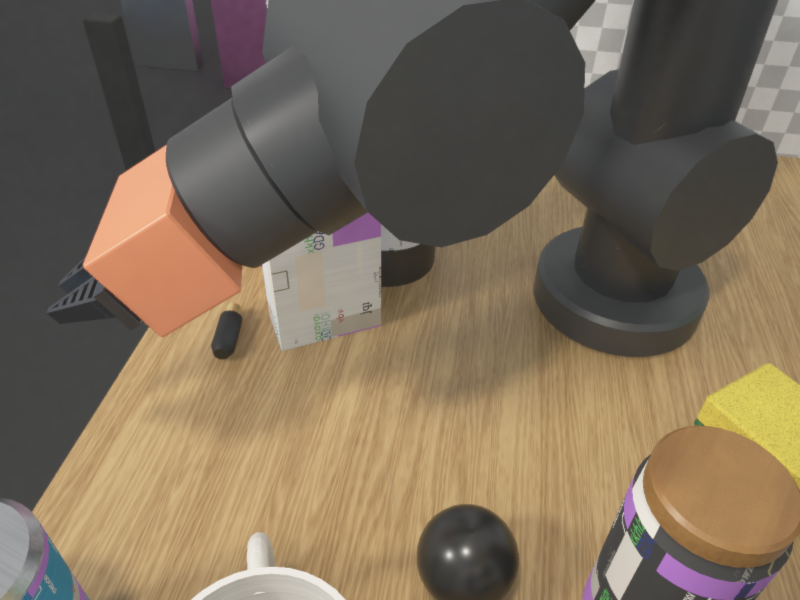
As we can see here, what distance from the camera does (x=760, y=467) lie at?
0.945ft

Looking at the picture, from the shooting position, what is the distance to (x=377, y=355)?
1.712 ft

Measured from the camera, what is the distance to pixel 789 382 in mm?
469

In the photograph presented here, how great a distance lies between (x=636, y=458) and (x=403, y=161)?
11.87 inches

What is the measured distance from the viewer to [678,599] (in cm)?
29.0

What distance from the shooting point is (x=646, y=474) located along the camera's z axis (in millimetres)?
292

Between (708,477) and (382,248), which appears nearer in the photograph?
(708,477)

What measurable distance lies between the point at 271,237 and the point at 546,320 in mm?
315

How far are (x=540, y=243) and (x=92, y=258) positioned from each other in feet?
1.453

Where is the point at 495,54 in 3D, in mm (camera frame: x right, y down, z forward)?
(35, -90, 245)

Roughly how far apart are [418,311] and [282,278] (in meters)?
0.133

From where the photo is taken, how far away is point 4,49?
3098 mm

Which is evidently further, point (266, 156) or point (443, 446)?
point (443, 446)

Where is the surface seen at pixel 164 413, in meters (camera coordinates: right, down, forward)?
(-0.168, 0.081, 0.475)

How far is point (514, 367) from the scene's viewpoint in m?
0.515

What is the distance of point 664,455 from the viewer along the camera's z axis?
0.292 meters

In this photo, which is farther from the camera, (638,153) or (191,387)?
(191,387)
